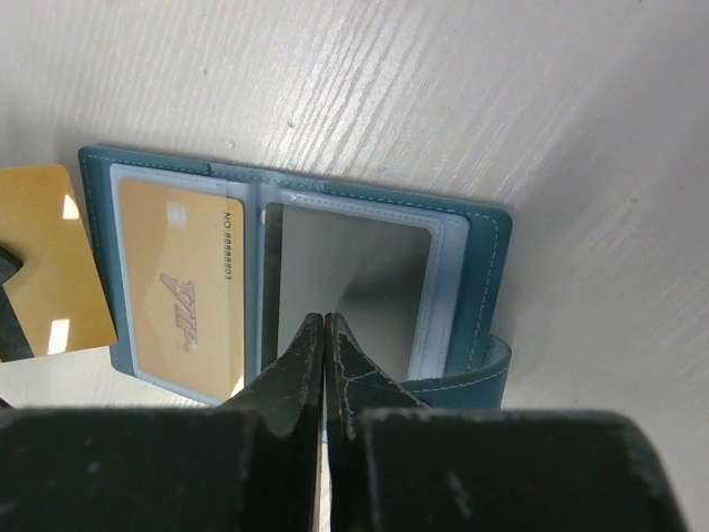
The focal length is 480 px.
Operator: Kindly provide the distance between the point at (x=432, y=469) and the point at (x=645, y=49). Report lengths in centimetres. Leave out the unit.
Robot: 12.8
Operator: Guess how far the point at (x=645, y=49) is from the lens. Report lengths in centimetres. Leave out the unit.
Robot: 11.9
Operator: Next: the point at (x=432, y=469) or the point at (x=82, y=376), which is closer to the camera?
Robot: point at (x=432, y=469)
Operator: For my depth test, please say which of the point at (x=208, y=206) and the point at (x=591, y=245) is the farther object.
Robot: point at (x=208, y=206)
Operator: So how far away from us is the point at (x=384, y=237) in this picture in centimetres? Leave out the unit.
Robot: 14.7
